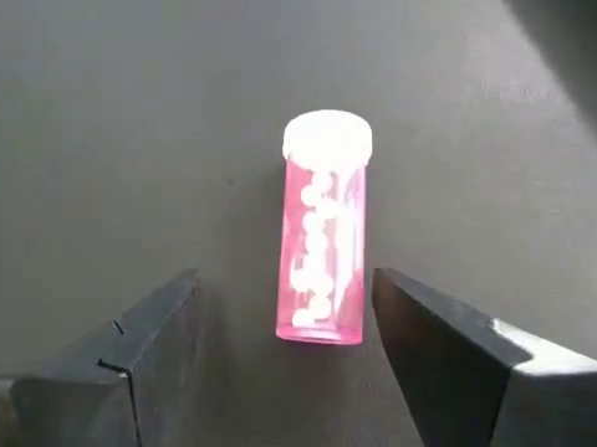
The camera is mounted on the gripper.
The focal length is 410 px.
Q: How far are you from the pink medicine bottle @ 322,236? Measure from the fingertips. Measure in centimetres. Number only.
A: 1.6
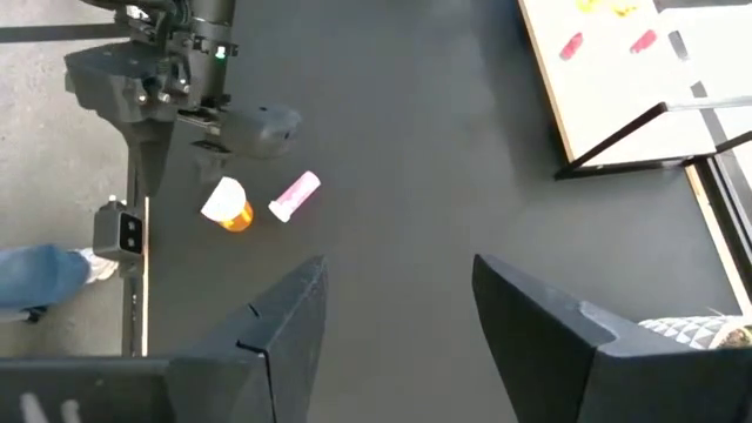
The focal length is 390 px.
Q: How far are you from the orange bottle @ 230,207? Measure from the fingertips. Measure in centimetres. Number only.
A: 31.8
